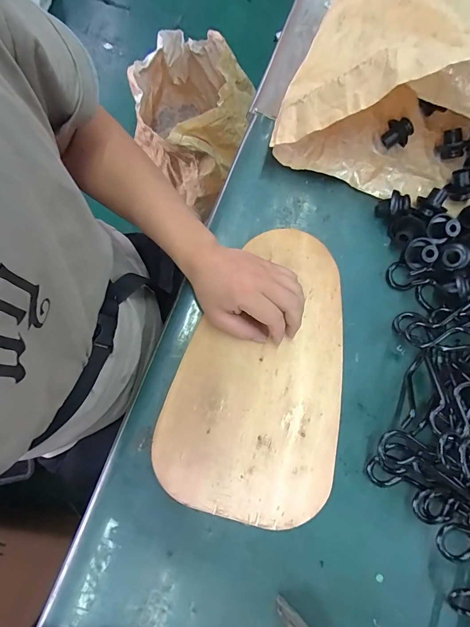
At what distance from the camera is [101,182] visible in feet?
1.30

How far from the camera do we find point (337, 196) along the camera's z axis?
0.48 m

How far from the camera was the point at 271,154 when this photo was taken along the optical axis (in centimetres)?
47.2

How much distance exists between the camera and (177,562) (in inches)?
15.78

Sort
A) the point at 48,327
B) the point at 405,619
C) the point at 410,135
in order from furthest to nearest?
the point at 410,135
the point at 405,619
the point at 48,327

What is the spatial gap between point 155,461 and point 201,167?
53.3 cm

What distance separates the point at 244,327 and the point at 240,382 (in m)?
0.07

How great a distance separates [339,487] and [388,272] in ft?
0.91

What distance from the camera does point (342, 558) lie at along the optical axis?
1.308ft

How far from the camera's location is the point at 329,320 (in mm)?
433

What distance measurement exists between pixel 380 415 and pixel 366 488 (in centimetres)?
8.6

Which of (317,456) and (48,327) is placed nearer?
(48,327)

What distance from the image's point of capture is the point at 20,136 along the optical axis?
22.6cm

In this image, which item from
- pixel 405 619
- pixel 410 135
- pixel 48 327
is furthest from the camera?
pixel 410 135

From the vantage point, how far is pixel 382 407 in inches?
16.75

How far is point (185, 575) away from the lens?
399 millimetres

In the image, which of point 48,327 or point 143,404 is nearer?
point 48,327

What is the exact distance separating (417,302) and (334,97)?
0.27 m

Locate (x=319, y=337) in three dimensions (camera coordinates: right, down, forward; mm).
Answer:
(104, 29, 428)

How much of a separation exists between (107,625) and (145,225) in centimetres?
45.9

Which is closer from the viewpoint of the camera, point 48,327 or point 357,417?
point 48,327

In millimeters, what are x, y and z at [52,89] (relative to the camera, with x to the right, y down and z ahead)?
(-141, -173, 267)

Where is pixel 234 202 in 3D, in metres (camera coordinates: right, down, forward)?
(0.000, -0.153, 0.475)
